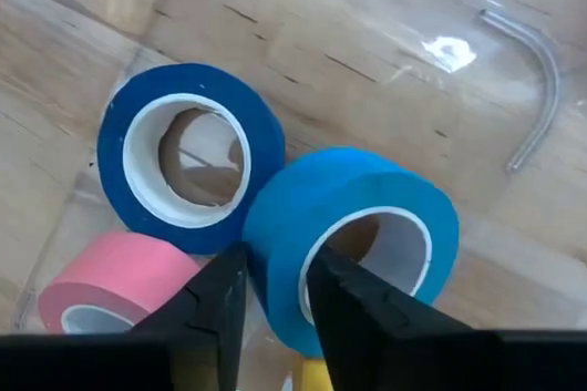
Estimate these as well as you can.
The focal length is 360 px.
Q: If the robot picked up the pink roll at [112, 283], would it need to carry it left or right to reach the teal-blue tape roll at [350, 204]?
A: right
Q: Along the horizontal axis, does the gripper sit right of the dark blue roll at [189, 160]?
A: yes
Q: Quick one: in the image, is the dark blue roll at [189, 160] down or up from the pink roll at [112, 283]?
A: up
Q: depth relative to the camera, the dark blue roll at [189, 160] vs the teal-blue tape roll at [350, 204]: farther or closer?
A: farther
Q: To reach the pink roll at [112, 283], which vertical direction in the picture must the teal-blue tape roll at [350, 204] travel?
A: down
